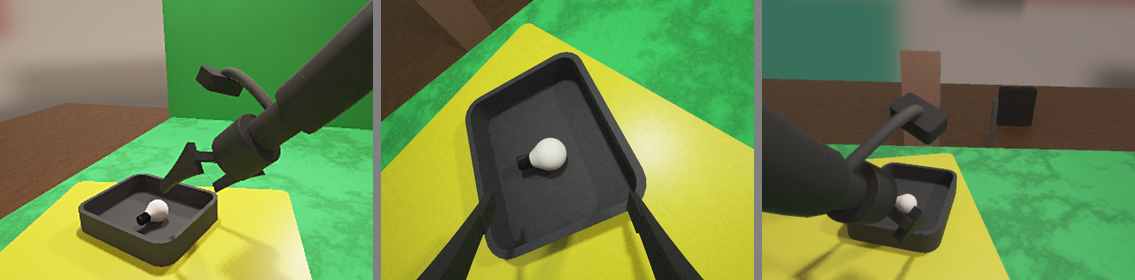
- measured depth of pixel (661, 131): 21 cm
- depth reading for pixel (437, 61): 198 cm
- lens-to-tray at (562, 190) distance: 22 cm
